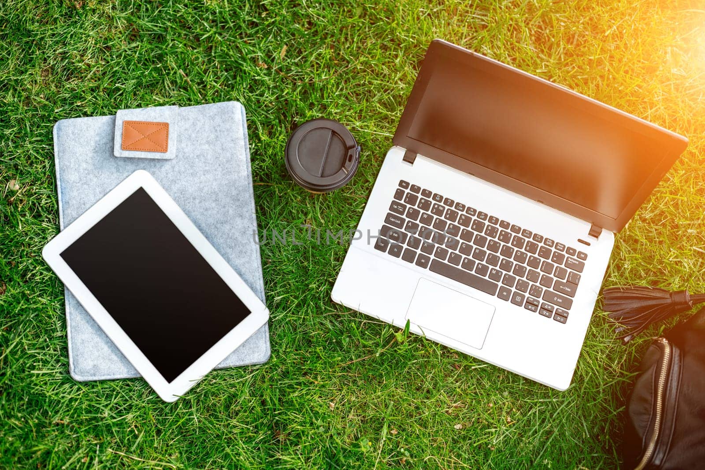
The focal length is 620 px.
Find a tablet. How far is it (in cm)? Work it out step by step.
Location: (156, 286)
Edges: (88, 210), (221, 360)
Size in the image = √((221 − 88)² + (360 − 210)²) = 200 px
Actual size ≈ 26.3 cm
Distance from the camera = focal length × actual size ÷ size in the image = 620 × 26.3 ÷ 200 = 81.5 cm
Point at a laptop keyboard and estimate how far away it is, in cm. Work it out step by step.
Location: (482, 251)
Edges: (387, 213), (575, 290)
Size in the image = √((575 − 387)² + (290 − 213)²) = 203 px
Actual size ≈ 26.0 cm
Distance from the camera = focal length × actual size ÷ size in the image = 620 × 26.0 ÷ 203 = 79.4 cm
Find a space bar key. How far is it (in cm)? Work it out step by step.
Location: (464, 277)
Edges: (431, 264), (496, 290)
Size in the image = √((496 − 431)² + (290 − 264)²) = 70 px
Actual size ≈ 9.0 cm
Distance from the camera = focal length × actual size ÷ size in the image = 620 × 9.0 ÷ 70 = 79.7 cm
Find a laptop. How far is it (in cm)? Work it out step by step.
Location: (500, 212)
Edges: (427, 336), (571, 91)
Size in the image = √((571 − 427)² + (336 − 91)²) = 284 px
Actual size ≈ 36.3 cm
Distance from the camera = focal length × actual size ÷ size in the image = 620 × 36.3 ÷ 284 = 79.2 cm
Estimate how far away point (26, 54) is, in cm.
85.7
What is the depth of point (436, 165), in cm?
79.5
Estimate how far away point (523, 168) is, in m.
0.747
